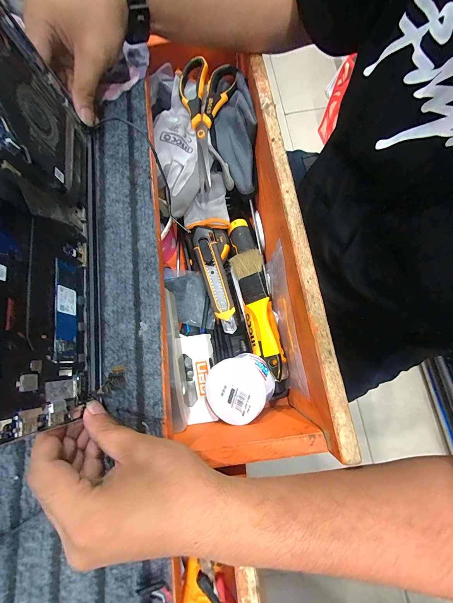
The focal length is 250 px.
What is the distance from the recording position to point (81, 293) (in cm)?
22.7

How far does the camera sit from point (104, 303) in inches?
9.88

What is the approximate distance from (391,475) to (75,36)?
489 mm

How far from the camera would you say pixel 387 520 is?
0.175m

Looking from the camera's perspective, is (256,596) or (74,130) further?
(74,130)

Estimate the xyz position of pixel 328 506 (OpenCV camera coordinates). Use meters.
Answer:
(0.071, 0.144, 0.176)

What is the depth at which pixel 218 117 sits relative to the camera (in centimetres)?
38.3

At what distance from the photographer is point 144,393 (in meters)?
0.227

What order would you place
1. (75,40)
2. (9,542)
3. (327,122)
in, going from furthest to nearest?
(327,122) > (75,40) > (9,542)

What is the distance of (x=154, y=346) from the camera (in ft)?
0.781

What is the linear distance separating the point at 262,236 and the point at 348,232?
14.8 cm

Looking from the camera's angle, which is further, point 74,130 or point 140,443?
point 74,130

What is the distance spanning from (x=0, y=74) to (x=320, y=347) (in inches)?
13.08

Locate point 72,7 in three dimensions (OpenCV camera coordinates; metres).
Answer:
(-0.141, -0.271, 0.231)

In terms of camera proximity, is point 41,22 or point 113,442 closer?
point 113,442

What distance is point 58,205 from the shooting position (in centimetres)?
19.6

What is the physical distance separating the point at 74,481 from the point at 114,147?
12.95 inches

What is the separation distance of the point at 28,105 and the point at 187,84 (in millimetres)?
283

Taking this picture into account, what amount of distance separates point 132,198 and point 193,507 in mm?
286

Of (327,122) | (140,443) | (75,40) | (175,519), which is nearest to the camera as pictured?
(175,519)

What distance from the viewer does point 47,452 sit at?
6.38 inches

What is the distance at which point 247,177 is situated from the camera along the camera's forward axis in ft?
1.248

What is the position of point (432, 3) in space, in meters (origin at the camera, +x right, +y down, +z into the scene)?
(0.146, -0.211, 0.177)
